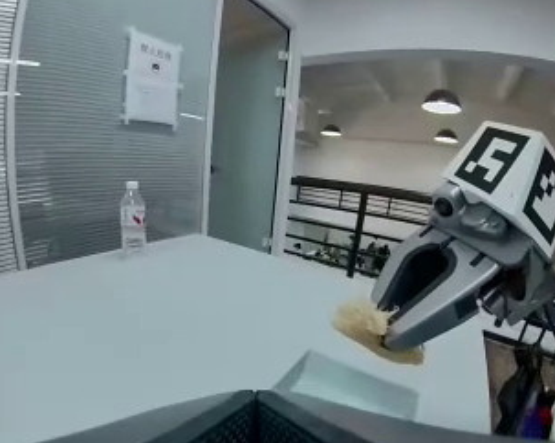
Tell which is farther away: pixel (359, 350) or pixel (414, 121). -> The more distant is pixel (414, 121).
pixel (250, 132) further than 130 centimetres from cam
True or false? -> true
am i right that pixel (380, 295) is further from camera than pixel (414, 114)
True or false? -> false
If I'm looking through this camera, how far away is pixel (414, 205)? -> 223 centimetres or so.
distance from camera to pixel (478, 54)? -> Close to 159 centimetres.
